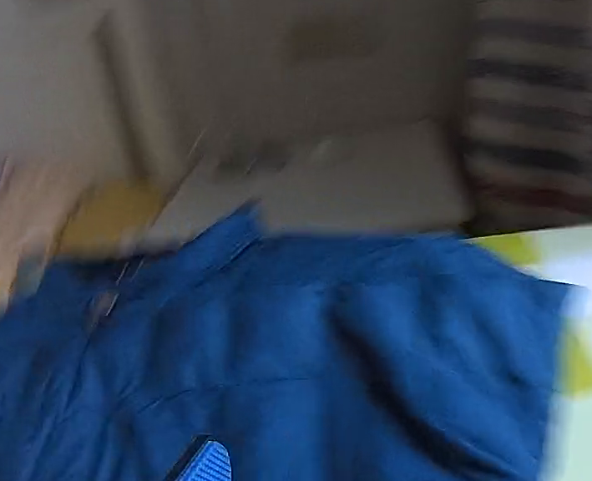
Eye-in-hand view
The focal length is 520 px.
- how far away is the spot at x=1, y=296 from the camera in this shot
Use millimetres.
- 793 mm
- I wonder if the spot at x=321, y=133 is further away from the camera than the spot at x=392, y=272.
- yes
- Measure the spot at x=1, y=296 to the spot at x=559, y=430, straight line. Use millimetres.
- 875 mm
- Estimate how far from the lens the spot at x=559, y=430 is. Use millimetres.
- 197 mm
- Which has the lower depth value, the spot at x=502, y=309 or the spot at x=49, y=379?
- the spot at x=502, y=309
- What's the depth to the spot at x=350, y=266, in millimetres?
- 307 mm
